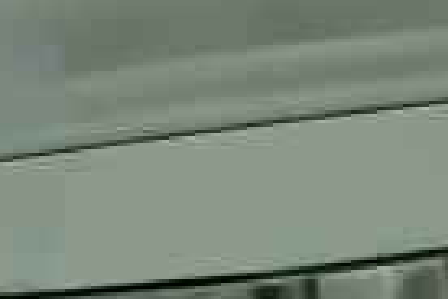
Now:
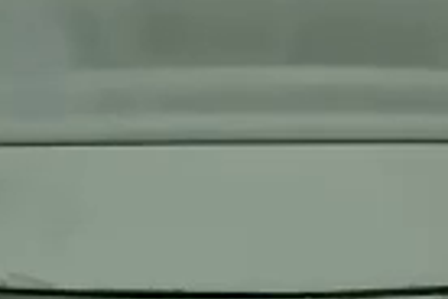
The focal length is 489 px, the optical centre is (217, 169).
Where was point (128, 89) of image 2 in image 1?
[99, 91]
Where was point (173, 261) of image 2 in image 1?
[159, 252]
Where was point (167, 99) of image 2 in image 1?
[137, 96]
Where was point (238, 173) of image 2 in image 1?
[213, 161]
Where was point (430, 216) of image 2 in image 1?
[406, 182]
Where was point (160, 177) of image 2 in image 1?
[139, 172]
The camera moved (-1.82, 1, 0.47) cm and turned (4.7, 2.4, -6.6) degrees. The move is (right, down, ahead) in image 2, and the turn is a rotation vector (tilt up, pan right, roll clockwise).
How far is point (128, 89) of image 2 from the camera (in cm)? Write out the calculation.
Same point in image 1: (99, 91)
Lens distortion: small
Without the rotation = (99, 91) rotated by (-4.7, -2.4, 6.6) degrees = (86, 117)
Shift in x = 86 − 128 = -42 px
Pixels from centre = 86 − 217 = -131 px
Depth = (focal length × move right − pixels from centre × move ahead) / shift = (489 × (-1.82) − (-131) × 0.47) / (-42) = (-889.98 − (-61.57)) / (-42) = -828.41 / (-42) = 19.7 cm
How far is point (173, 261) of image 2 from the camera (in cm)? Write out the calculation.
Same point in image 1: (159, 252)
Lens distortion: small
Without the rotation = (159, 252) rotated by (-4.7, -2.4, 6.6) degrees = (125, 286)
Shift in x = 125 − 173 = -48 px
Pixels from centre = 125 − 217 = -92 px
Depth = (focal length × move right − pixels from centre × move ahead) / shift = (489 × (-1.82) − (-92) × 0.47) / (-48) = (-889.98 − (-43.24)) / (-48) = -846.74 / (-48) = 17.6 cm
